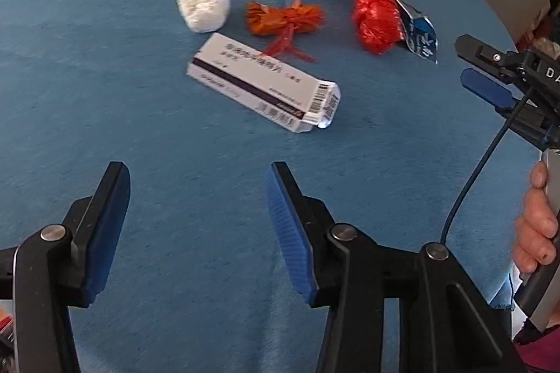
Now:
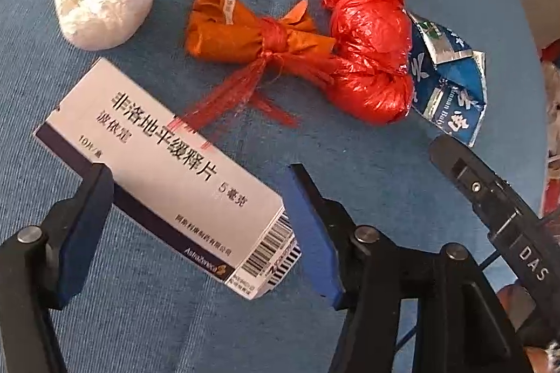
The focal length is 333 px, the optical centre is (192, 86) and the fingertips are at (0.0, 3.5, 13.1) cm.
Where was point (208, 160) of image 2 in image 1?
[277, 64]
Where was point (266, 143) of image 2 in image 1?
[302, 66]
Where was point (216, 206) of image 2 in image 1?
[287, 83]
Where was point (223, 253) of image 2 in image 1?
[296, 104]
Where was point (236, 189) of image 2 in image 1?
[294, 76]
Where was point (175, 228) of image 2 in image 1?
[269, 94]
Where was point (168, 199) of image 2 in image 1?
[263, 81]
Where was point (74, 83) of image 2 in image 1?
[201, 46]
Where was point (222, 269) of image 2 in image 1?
[299, 113]
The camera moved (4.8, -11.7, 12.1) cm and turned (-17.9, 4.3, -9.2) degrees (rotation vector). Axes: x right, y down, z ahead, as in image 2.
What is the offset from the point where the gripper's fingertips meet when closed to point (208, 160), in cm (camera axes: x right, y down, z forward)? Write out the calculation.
Match in image 1: (277, 64)
Lens distortion: small
Corrected for the turn = (277, 64) rotated by (17.9, -4.3, 9.2) degrees = (267, -31)
Parallax in y = -31 - 160 = -191 px
Pixels from centre = -31 - 86 = -117 px
Depth = (focal length · move down - pixels from centre · move ahead) / parallax = (333 · (-11.7) - (-117) · 12.1) / (-191) = (-3896.1 - (-1415.7)) / (-191) = -2480.4 / (-191) = 13.0 cm
Right of the camera = (x - centre x) · depth / focal length = (208 - 192) · 13.0 / 333 = 0.6 cm
Down from the camera = (y - centre y) · depth / focal length = (160 - 86) · 13.0 / 333 = 2.9 cm
From the fingertips = (right, down, depth) - fingertips = (0.6, 2.9, 13.0) - (0.0, 3.5, 13.1) = (0.6, -0.6, -0.1) cm
Between the fingers? yes
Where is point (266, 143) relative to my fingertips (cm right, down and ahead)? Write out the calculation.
Match in image 1: (302, 66)
Lens distortion: small
Corrected for the turn = (302, 66) rotated by (17.9, -4.3, 9.2) degrees = (291, -25)
Parallax in y = -25 - 143 = -168 px
Pixels from centre = -25 - 86 = -111 px
Depth = (focal length · move down - pixels from centre · move ahead) / parallax = (333 · (-11.7) - (-111) · 12.1) / (-168) = (-3896.1 - (-1343.1)) / (-168) = -2553 / (-168) = 15.2 cm
Right of the camera ≈ 3.5 cm
Down from the camera ≈ 2.7 cm
From the fingertips = (right, down, depth) - fingertips = (3.5, 2.7, 15.2) - (0.0, 3.5, 13.1) = (3.5, -0.8, 2.1) cm
Between the fingers? no
